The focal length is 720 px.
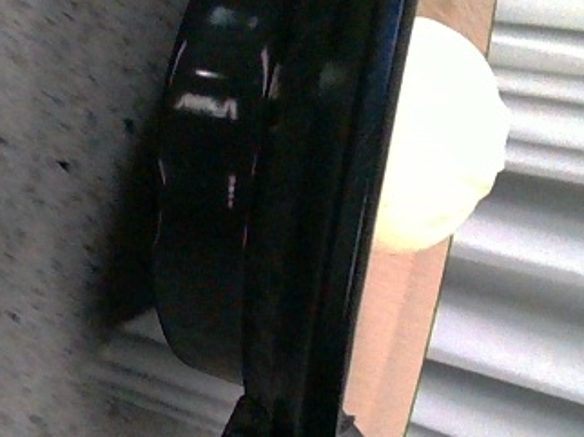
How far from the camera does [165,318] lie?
0.152 metres

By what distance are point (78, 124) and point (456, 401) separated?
0.643 metres

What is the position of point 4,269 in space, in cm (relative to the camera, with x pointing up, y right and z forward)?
(-0.9, -5.3, 12.8)

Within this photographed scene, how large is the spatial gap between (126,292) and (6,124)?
6.3 cm

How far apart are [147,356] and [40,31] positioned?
0.316ft

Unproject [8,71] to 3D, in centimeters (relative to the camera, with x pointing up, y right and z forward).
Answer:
(2.5, -4.9, 12.1)

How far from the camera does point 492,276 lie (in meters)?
0.676

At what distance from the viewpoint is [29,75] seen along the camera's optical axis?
0.126 m

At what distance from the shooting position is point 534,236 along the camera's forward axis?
637mm

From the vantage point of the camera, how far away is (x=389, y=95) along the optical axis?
0.234 feet

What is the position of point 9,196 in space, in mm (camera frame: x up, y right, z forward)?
(4, -51, 126)

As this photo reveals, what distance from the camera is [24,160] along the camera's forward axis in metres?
0.129

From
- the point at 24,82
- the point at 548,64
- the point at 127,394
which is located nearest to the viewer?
the point at 24,82

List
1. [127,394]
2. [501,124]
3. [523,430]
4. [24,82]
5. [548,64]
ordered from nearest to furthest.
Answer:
[24,82] < [501,124] < [127,394] < [548,64] < [523,430]

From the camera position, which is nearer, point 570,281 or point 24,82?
point 24,82

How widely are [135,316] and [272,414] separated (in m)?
0.103

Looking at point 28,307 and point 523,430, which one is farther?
point 523,430

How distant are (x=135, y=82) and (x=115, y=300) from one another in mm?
51

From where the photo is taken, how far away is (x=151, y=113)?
17.0 centimetres

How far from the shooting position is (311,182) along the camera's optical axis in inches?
3.07

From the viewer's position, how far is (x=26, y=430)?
144mm

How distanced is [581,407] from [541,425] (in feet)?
0.127
